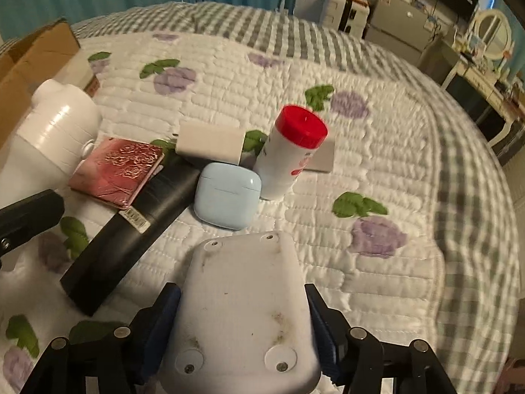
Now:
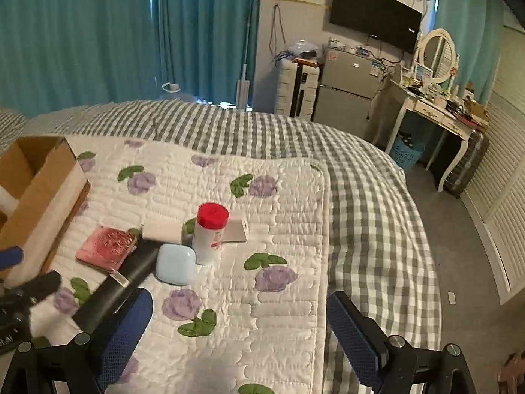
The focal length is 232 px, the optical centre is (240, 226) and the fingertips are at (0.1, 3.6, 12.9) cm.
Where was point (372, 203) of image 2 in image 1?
[479, 162]
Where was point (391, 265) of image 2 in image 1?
[496, 245]
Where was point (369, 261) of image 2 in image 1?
[479, 233]
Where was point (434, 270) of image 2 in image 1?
[518, 260]
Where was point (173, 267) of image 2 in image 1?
[224, 201]
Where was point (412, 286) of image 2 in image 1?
[506, 275]
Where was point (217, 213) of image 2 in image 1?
[309, 121]
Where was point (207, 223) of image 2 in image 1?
[295, 134]
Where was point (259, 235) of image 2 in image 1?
[347, 167]
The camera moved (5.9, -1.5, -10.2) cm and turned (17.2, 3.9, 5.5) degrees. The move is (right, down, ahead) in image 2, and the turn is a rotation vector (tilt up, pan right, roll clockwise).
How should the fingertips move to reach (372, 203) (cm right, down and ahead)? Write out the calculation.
Match in image 1: (479, 162)
Lens distortion: too large to triangulate
Depth ≈ 26.6 cm
Right of the camera ≈ 17.3 cm
Down from the camera ≈ -3.0 cm
Offset = (right, down, depth) − fingertips = (17.3, -3.0, 26.6) − (0.1, 3.6, 12.9) = (17.2, -6.6, 13.7) cm
Between the fingers? no
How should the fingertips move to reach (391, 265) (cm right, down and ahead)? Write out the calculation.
Match in image 1: (496, 245)
Lens distortion: too large to triangulate
Depth ≈ 22.0 cm
Right of the camera ≈ 17.1 cm
Down from the camera ≈ 4.4 cm
Offset = (right, down, depth) − fingertips = (17.1, 4.4, 22.0) − (0.1, 3.6, 12.9) = (17.0, 0.8, 9.1) cm
Between the fingers? no
